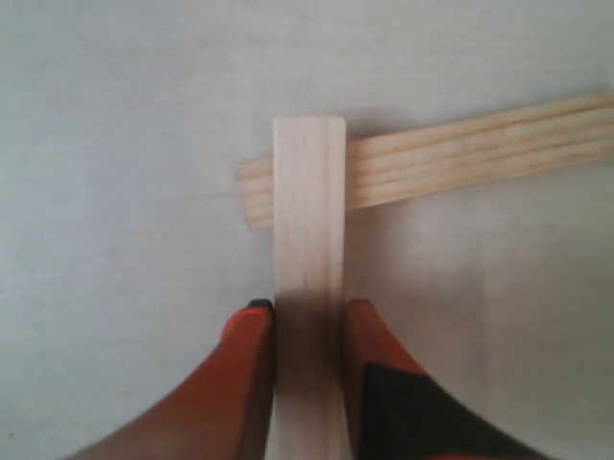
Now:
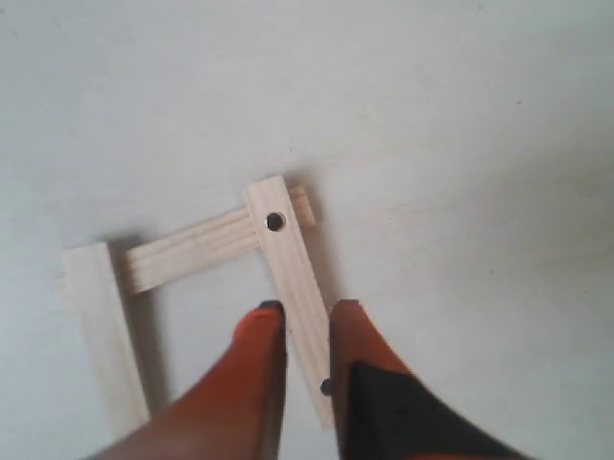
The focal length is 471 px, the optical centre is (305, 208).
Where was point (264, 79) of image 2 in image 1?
out of view
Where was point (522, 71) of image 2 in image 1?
out of view
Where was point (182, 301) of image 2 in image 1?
[415, 231]
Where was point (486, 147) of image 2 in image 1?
out of view
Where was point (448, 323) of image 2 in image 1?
out of view
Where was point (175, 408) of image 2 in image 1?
on the gripper
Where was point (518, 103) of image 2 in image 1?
out of view
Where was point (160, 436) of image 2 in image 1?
on the gripper
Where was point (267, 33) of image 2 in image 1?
out of view
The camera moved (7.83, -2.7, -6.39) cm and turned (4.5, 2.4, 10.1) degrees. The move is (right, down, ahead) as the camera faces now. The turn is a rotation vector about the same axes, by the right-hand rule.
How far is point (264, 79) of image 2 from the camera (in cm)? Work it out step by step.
In image 1: out of view, so can't triangulate
Depth by eye ≈ 20.2 cm
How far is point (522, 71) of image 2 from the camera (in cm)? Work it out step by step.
In image 1: out of view, so can't triangulate
Depth by eye ≈ 21.4 cm
